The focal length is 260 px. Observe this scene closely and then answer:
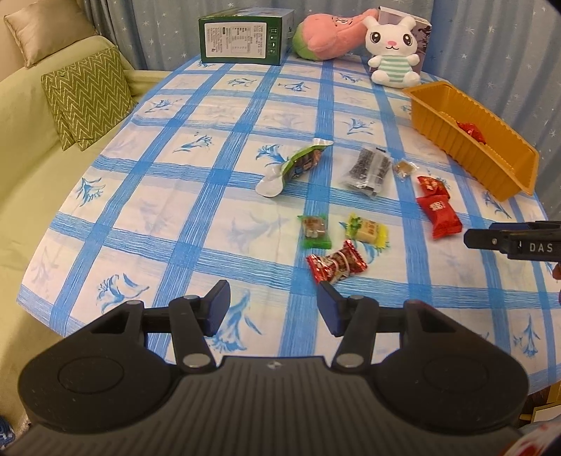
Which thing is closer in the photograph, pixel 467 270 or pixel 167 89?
pixel 467 270

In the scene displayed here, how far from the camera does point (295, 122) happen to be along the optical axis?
0.394 metres

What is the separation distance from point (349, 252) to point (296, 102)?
12.11 inches

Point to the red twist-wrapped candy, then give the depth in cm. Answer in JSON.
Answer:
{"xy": [338, 261], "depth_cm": 23.4}

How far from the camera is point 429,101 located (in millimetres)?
415

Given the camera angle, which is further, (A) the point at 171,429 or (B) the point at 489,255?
(B) the point at 489,255

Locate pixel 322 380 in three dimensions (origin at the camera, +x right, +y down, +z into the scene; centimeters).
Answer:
(1.1, 3.7, 5.3)

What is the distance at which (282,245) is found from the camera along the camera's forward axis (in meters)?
0.260

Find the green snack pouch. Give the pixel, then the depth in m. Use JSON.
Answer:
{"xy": [293, 168], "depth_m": 0.290}

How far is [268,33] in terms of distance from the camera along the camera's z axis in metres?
0.487

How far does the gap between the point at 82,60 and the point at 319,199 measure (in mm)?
1248

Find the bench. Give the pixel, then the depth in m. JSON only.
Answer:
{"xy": [64, 169], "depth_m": 0.824}

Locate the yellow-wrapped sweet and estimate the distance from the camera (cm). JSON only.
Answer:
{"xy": [366, 229], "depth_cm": 25.9}

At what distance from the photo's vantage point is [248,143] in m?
0.357

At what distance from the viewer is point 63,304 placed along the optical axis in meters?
0.202

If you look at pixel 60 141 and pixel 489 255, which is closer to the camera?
pixel 489 255

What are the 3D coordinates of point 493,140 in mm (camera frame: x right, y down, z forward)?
(459, -170, 386)

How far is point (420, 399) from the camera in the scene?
0.136ft

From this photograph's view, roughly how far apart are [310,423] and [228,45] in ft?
2.226

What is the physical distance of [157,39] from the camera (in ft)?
3.183

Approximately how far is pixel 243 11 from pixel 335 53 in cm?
26.6

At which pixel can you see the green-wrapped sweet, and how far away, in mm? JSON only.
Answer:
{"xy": [315, 227], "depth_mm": 255}

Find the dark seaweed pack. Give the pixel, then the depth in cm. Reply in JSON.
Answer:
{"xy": [367, 169], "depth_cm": 30.1}
